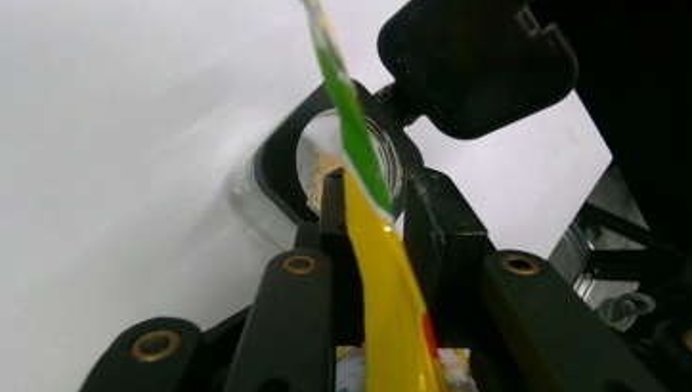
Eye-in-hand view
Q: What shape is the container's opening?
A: Round
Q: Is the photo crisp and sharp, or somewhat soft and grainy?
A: The photo is somewhat soft and grainy.
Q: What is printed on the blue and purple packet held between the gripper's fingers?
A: The packet is not blue and purple; the side in view is mainly yellow and green.
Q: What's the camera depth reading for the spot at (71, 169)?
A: The depth is 217 millimeters.
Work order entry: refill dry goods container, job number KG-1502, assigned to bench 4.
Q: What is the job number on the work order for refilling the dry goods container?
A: The job number is KG-1502.
